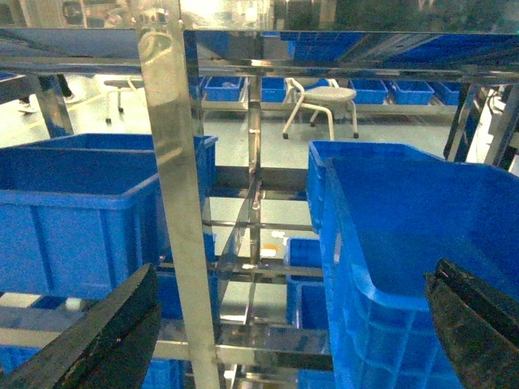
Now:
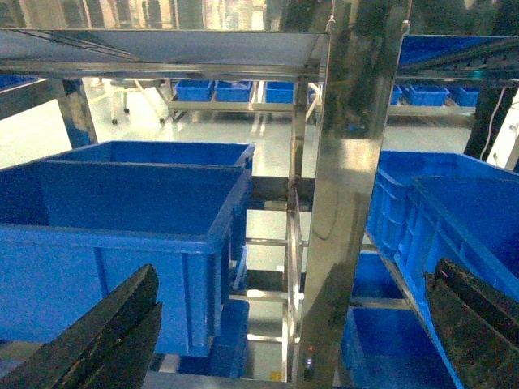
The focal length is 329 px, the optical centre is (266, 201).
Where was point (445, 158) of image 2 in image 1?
[393, 148]
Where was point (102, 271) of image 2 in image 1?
[39, 226]
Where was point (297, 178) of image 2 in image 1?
[257, 167]
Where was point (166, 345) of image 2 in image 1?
[97, 291]
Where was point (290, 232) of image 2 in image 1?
[239, 213]
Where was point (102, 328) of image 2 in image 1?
on the gripper
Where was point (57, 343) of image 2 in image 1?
on the gripper
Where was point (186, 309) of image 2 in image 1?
[109, 258]
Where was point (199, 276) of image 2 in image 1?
[117, 230]
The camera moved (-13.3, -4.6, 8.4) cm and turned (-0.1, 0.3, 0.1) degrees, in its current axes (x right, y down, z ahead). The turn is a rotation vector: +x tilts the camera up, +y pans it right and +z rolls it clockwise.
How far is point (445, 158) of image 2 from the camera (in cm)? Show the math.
Same point in image 1: (393, 148)
Lens distortion: small
Corrected for the turn = (393, 148) rotated by (0.1, -0.3, -0.1) degrees = (391, 147)
Disparity in x = 391 - 445 = -54 px
Pixels from centre = 391 - 266 = 125 px
Depth = (focal length * move right - pixels from centre * move ahead) / disparity = (329 * (-13.3) - 125 * 8.4) / (-54) = (-4375.7 - 1050) / (-54) = -5425.7 / (-54) = 100.5 cm
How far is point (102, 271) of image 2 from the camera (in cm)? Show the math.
Same point in image 1: (39, 226)
Lens distortion: small
Corrected for the turn = (39, 226) rotated by (0.1, -0.3, -0.1) degrees = (37, 226)
Disparity in x = 37 - 102 = -65 px
Pixels from centre = 37 - 266 = -229 px
Depth = (focal length * move right - pixels from centre * move ahead) / disparity = (329 * (-13.3) - (-229) * 8.4) / (-65) = (-4375.7 - (-1923.6)) / (-65) = -2452.1 / (-65) = 37.7 cm
